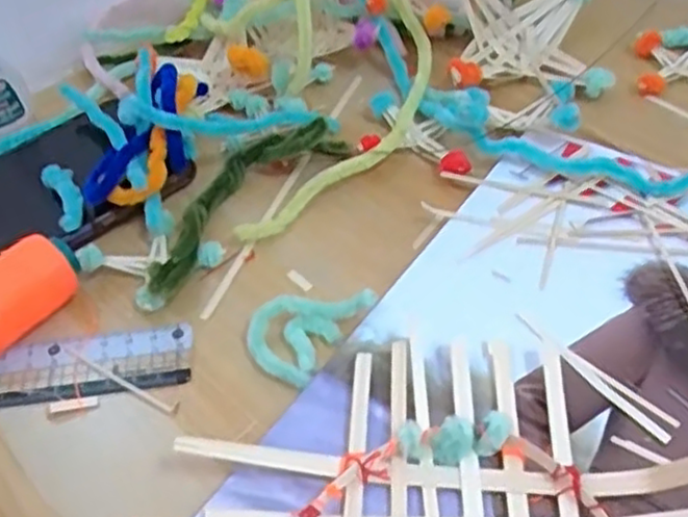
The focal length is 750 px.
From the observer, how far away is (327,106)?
0.40 meters

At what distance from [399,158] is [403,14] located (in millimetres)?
103

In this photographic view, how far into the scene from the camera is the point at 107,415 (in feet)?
0.92

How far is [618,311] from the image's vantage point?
0.957 ft

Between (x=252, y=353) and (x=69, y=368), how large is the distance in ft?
0.24

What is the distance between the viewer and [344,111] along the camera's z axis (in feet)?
1.31

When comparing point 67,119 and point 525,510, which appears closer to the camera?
point 525,510

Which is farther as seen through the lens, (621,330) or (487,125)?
(487,125)

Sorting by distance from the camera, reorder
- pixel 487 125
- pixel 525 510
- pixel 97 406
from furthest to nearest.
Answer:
pixel 487 125
pixel 97 406
pixel 525 510

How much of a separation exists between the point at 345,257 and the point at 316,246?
1.4cm

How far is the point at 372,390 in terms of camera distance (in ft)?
0.88

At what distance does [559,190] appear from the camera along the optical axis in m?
0.33

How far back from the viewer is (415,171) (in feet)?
1.18

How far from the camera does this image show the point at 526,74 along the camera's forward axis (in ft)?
1.32

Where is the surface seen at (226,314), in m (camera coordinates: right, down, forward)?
(-0.048, 0.023, 0.310)

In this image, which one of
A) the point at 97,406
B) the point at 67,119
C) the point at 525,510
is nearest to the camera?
the point at 525,510

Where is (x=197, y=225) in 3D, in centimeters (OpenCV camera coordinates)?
(-6.5, -1.5, 33.2)

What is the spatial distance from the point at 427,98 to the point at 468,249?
10.5 centimetres

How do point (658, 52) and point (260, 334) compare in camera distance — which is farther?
point (658, 52)

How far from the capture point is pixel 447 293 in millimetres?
301

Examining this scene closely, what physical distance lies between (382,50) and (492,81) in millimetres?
63

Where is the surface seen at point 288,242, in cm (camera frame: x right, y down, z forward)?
(-2.5, -0.7, 33.8)
